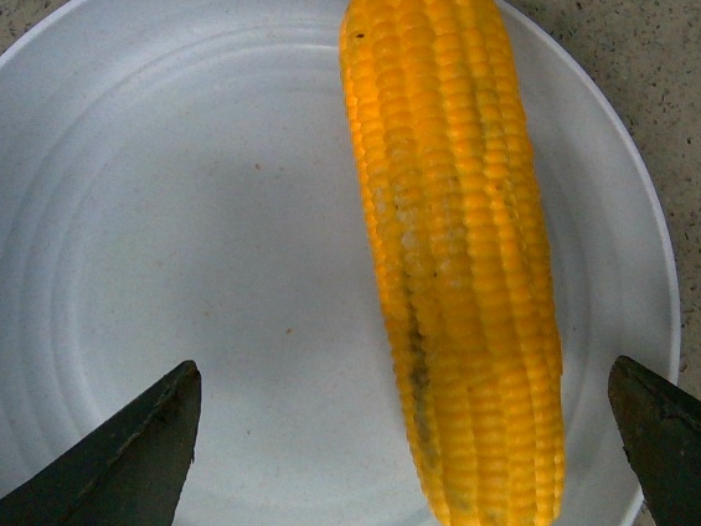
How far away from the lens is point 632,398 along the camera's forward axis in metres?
0.093

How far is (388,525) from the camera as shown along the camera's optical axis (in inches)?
6.02

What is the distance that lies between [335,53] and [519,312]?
0.352 ft

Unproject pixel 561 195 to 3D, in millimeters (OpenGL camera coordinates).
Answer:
(67, 21, -154)

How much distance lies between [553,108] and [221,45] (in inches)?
4.34

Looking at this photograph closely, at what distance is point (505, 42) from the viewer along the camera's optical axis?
0.133m

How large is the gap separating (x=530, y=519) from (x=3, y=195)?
0.174m

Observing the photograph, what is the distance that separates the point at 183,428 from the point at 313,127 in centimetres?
11.1

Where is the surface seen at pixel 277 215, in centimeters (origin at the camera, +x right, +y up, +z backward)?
(-2.4, 1.6, -16.5)

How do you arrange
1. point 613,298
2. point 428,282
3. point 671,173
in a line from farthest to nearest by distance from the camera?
point 671,173 > point 613,298 > point 428,282

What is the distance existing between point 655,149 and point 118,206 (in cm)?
19.0

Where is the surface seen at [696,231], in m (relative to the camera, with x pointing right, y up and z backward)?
(0.125, 0.011, -0.173)

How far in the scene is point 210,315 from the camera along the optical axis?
16.1 cm

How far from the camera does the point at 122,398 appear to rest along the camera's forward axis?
0.516 ft

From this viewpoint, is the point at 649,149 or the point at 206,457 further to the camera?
the point at 649,149

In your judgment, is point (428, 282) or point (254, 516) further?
point (254, 516)

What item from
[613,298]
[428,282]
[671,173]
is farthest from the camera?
[671,173]

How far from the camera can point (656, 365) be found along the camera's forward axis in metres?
0.138

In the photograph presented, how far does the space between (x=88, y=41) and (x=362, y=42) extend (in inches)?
3.42

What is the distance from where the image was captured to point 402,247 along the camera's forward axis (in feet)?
0.408

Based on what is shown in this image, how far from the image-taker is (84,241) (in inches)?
6.38

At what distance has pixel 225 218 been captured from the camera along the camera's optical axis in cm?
16.5

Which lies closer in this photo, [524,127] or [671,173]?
[524,127]
